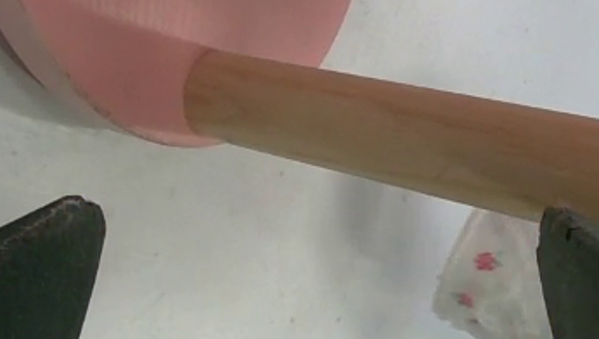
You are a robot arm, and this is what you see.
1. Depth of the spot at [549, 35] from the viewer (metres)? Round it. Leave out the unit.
0.65
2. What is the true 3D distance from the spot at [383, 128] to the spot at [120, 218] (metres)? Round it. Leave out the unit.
0.12
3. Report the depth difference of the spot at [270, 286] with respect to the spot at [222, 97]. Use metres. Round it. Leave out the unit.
0.13
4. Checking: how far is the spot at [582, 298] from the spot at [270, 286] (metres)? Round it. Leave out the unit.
0.26
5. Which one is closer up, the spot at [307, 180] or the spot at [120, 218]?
spot at [120, 218]
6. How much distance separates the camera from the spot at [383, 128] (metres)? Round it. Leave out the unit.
0.20
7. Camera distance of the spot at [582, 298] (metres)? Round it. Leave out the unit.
0.12
